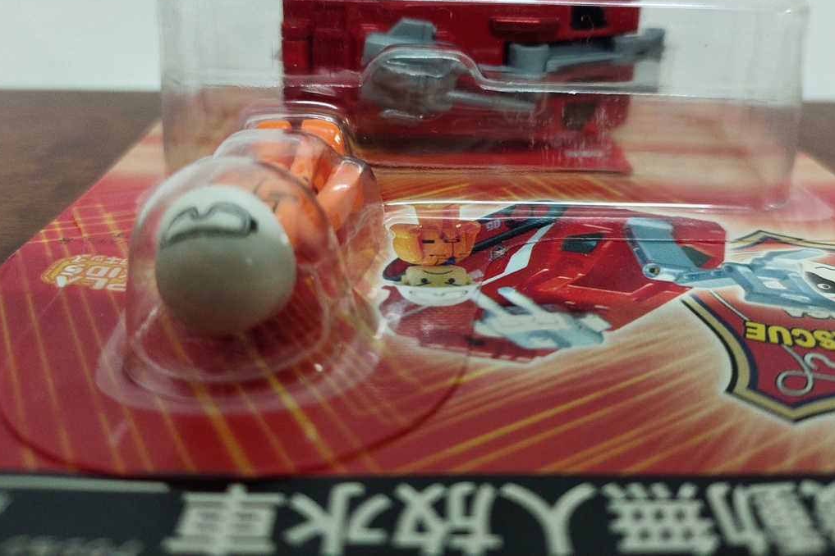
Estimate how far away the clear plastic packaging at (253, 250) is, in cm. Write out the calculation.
Endpoints: (250, 128), (250, 405)
Real span ≈ 4.2 cm
Span in the image = 405 − 128 = 277 px
Focal length ≈ 740 px
Depth = focal length × real span ÷ span in the image = 740 × 4.2 ÷ 277 = 11.2 cm
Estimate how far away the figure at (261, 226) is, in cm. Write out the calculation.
Endpoints: (158, 226), (381, 226)
Real span ≈ 3.4 cm
Span in the image = 381 − 158 = 223 px
Depth = focal length × real span ÷ span in the image = 740 × 3.4 ÷ 223 = 11.3 cm
